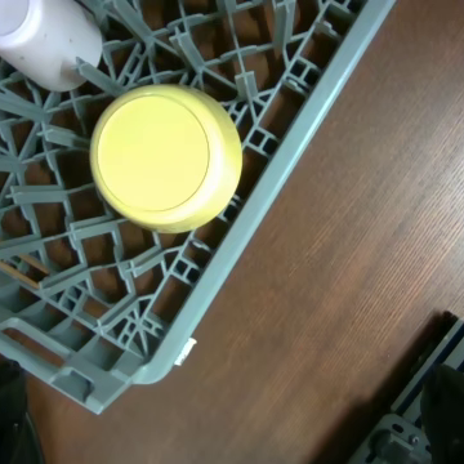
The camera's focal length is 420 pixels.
The small pink cup is positioned to the gripper's left.
From where the picture was taken, the small pink cup is about 28.1 cm away.
The gripper, to aim squarely at the small pink cup, must move in the image up.
